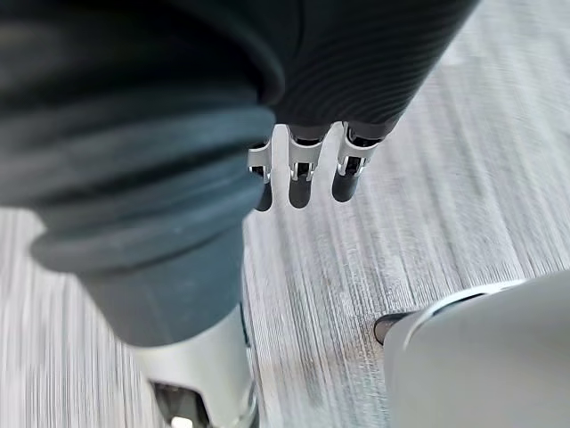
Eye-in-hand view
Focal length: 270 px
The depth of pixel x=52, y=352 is 32.5 inches.
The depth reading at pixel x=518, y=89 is 19.6 inches.
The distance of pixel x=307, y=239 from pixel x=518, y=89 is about 19.2 inches.
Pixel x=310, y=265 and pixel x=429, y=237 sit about 9.4 inches from each other.
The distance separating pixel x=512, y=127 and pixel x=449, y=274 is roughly 11.6 inches.
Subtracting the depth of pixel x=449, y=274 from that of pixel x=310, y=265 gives 3.5 inches.
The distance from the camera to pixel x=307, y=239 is 23.5 inches.
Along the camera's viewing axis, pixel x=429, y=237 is 20.4 inches out.
